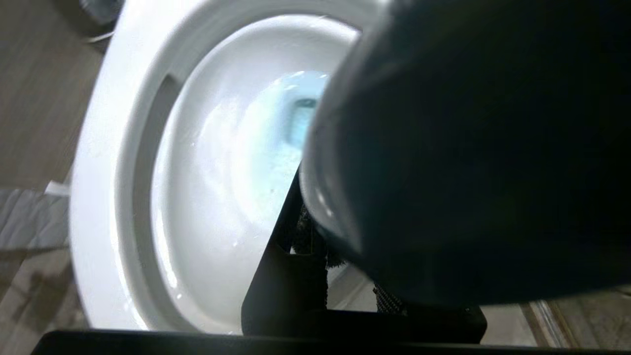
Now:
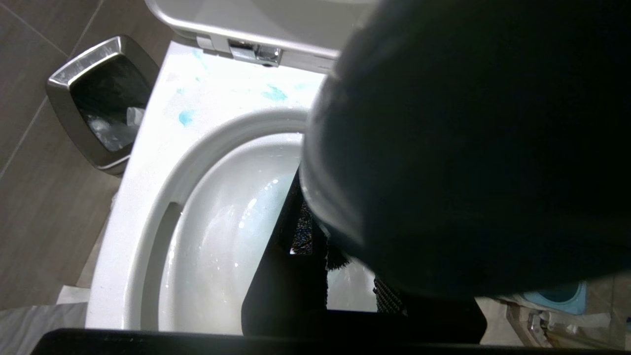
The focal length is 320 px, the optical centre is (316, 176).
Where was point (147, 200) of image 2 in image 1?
[141, 64]
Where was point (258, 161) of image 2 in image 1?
[268, 49]
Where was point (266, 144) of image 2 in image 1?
[281, 26]
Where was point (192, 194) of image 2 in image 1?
[192, 74]
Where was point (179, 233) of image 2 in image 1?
[175, 116]
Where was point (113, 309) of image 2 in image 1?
[100, 179]
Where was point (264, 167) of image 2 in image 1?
[275, 58]
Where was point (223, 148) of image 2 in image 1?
[232, 22]
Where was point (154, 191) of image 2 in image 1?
[149, 55]
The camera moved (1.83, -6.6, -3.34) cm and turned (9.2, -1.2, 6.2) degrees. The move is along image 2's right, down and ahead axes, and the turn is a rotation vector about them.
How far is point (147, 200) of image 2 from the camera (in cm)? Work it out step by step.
In image 1: (141, 64)
Lens distortion: small
Without the rotation = (141, 64) rotated by (-9.2, 1.2, -6.2) degrees = (148, 138)
Shift in y = 138 − 200 = -62 px
Pixels from centre = 138 − 176 = -38 px
Depth = (focal length × move down − pixels from centre × move ahead) / shift = (320 × (-6.6) − (-38) × (-3.34)) / (-62) = (-2112 − 126.92) / (-62) = -2238.92 / (-62) = 36.1 cm
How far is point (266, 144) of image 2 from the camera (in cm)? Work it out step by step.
In image 1: (281, 26)
Lens distortion: small
Without the rotation = (281, 26) rotated by (-9.2, 1.2, -6.2) degrees = (277, 89)
Shift in y = 89 − 144 = -55 px
Pixels from centre = 89 − 176 = -87 px
Depth = (focal length × move down − pixels from centre × move ahead) / shift = (320 × (-6.6) − (-87) × (-3.34)) / (-55) = (-2112 − 290.58) / (-55) = -2402.58 / (-55) = 43.7 cm
